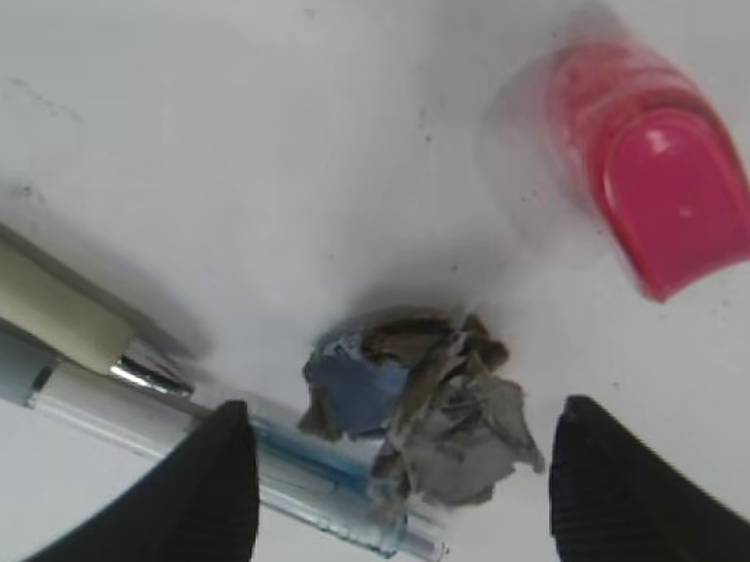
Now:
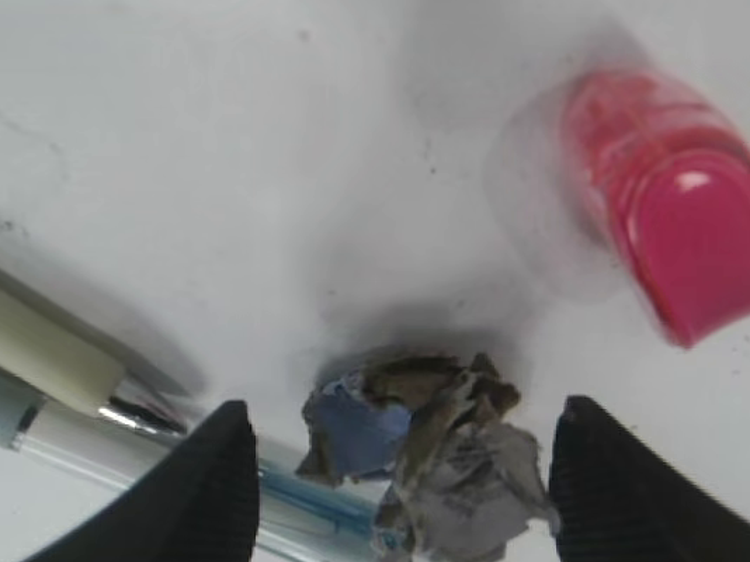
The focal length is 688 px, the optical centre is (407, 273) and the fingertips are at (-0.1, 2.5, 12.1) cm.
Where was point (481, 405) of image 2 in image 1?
[471, 360]
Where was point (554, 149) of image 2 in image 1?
[538, 116]
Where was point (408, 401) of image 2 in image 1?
[403, 357]
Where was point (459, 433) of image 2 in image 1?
[451, 385]
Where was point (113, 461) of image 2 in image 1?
[124, 419]
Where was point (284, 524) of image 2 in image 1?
[286, 481]
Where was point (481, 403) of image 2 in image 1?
[471, 359]
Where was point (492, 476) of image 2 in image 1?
[480, 424]
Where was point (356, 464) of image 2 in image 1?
[353, 421]
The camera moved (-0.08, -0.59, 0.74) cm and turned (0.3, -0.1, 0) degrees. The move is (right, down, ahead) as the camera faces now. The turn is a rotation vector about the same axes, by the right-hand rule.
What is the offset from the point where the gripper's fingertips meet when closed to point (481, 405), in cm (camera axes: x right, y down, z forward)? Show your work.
In image 1: (471, 360)
Lens distortion: small
Corrected for the turn = (471, 360) rotated by (-0.3, 0.1, 0) degrees = (472, 364)
Disparity in y = 364 - 405 = -41 px
Pixels from centre = 364 - 273 = 91 px
Depth = (focal length · move down - pixels from centre · move ahead) / disparity = (688 · (-0.59) - 91 · 0.74) / (-41) = (-405.92 - 67.34) / (-41) = -473.26 / (-41) = 11.5 cm
Right of the camera = (x - centre x) · depth / focal length = (481 - 407) · 11.5 / 688 = 1.2 cm
Down from the camera = (y - centre y) · depth / focal length = (405 - 273) · 11.5 / 688 = 2.2 cm
From the fingertips = (right, down, depth) - fingertips = (1.2, 2.2, 11.5) - (-0.1, 2.5, 12.1) = (1.3, -0.3, -0.6) cm
Would the fingertips close on that exact spot? yes
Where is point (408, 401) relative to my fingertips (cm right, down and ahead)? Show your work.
In image 1: (403, 357)
Lens distortion: small
Corrected for the turn = (403, 357) rotated by (-0.3, 0.1, 0) degrees = (404, 361)
Disparity in y = 361 - 401 = -40 px
Pixels from centre = 361 - 273 = 88 px
Depth = (focal length · move down - pixels from centre · move ahead) / disparity = (688 · (-0.59) - 88 · 0.74) / (-40) = (-405.92 - 65.12) / (-40) = -471.04 / (-40) = 11.8 cm
Right of the camera = (x - centre x) · depth / focal length = (408 - 407) · 11.8 / 688 = 0.0 cm
Down from the camera = (y - centre y) · depth / focal length = (401 - 273) · 11.8 / 688 = 2.2 cm
From the fingertips = (right, down, depth) - fingertips = (0.0, 2.2, 11.8) - (-0.1, 2.5, 12.1) = (0.1, -0.3, -0.3) cm
Would the fingertips close on that exact spot? yes
